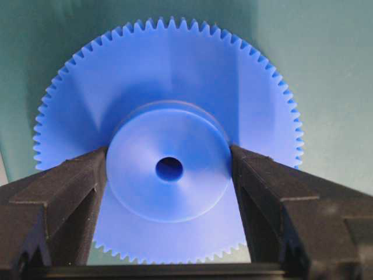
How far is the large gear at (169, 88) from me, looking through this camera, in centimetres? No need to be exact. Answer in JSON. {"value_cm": 17}
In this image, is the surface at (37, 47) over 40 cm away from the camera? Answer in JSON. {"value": false}
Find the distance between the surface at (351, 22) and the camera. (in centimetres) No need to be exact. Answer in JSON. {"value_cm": 17}
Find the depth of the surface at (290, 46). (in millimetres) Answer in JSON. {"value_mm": 175}
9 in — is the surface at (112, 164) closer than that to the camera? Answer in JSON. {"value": true}
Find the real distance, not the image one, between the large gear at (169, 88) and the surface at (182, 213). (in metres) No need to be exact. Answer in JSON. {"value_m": 0.06}
